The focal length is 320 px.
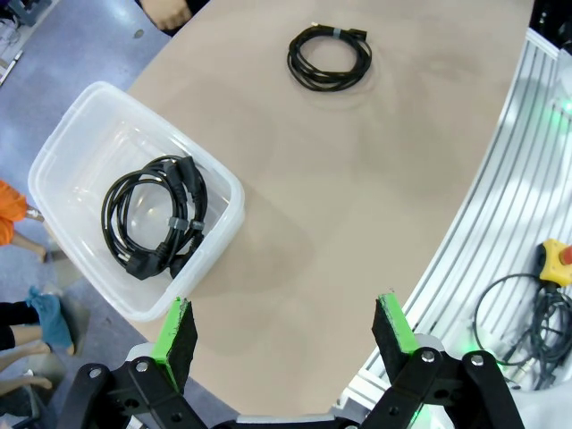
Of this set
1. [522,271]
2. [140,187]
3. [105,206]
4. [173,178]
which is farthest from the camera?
[522,271]

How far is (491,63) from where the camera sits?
45.9 centimetres

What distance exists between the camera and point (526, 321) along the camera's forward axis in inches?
19.86

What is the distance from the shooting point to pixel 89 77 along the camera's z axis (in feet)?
5.600

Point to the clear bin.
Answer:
(223,179)

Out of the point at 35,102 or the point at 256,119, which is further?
the point at 35,102

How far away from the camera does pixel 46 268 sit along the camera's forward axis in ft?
4.837

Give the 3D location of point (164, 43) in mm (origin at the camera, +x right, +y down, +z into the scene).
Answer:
(-717, -1065, 1657)

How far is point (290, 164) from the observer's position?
0.466 meters

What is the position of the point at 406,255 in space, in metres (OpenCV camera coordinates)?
(0.167, 0.048, 0.421)

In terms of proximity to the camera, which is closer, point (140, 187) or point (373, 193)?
point (373, 193)

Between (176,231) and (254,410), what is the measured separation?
272 millimetres

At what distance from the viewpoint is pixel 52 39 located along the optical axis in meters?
1.901

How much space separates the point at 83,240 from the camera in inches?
15.71

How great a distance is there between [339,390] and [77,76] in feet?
7.660

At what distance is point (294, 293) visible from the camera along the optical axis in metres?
0.431

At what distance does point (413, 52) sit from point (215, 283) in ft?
1.638

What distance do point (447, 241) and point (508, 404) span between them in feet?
1.814
